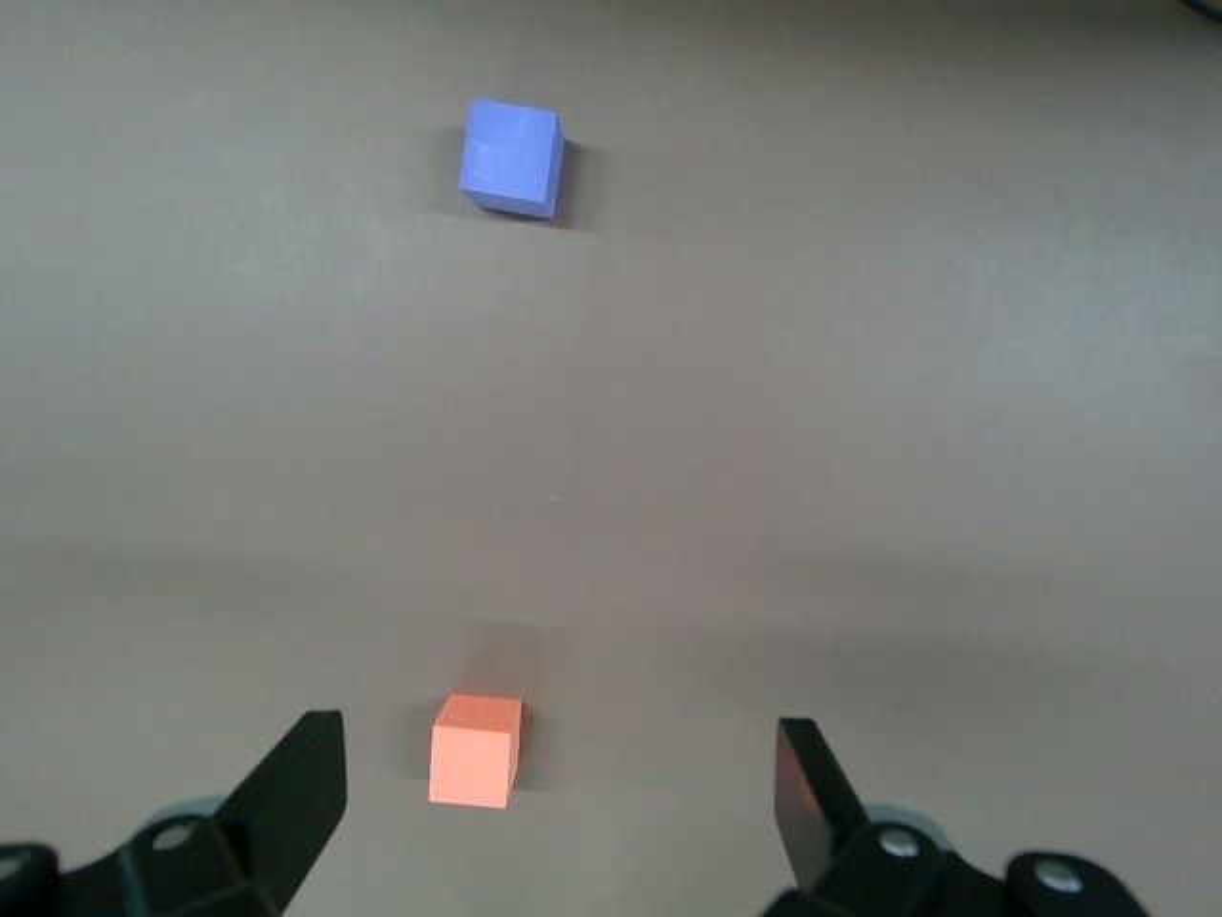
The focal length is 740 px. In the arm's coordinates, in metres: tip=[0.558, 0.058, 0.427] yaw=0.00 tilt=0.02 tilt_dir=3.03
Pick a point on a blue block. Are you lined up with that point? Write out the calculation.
Blue block: pixel (516, 144)
Going straight down, the gripper lands at: (607, 474)
Error right in the picture: about -0.059 m
Error up in the picture: about 0.237 m
Picture right, in the arm's axes = (cos(yaw), sin(yaw)) = (cos(0.00), sin(0.00)) = (1.000, 0.000)
Picture up, in the arm's axes = (-sin(yaw), cos(yaw)) = (0.000, 1.000)
Move = error right * picture right + error up * picture up = -0.059 * (1.000, 0.000) + 0.237 * (0.000, 1.000) = (-0.059, 0.237) m
Target = tip + move = (0.558, 0.058) + (-0.059, 0.237) = (0.499, 0.295) m
Length of the move = sqrt((-0.059)^2 + 0.237^2) = 0.244 m
Lined up (within 0.02 m)? 0.244 >= 0.02, so no
